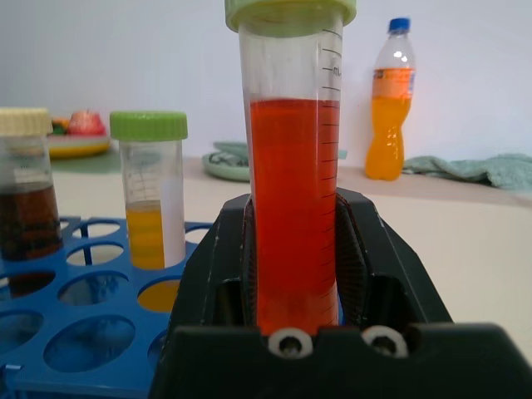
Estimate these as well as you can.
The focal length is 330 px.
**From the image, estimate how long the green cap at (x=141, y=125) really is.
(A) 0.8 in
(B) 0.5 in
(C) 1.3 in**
C

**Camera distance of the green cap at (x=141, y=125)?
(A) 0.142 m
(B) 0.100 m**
A

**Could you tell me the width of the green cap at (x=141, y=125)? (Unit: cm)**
1.3 cm

